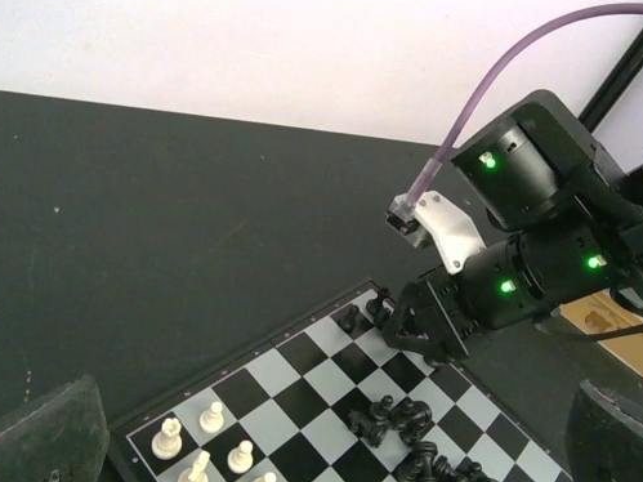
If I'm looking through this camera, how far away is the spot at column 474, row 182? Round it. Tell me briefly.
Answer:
Looking through the camera, the spot at column 474, row 182 is about 30 cm away.
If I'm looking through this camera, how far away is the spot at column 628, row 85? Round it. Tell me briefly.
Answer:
Looking through the camera, the spot at column 628, row 85 is about 87 cm away.
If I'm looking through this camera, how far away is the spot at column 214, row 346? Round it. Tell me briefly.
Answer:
Looking through the camera, the spot at column 214, row 346 is about 41 cm away.
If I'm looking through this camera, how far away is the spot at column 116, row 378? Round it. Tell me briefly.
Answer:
Looking through the camera, the spot at column 116, row 378 is about 36 cm away.
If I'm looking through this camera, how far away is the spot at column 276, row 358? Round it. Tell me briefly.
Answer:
Looking through the camera, the spot at column 276, row 358 is about 40 cm away.
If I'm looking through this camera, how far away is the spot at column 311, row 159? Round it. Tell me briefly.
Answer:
Looking through the camera, the spot at column 311, row 159 is about 66 cm away.
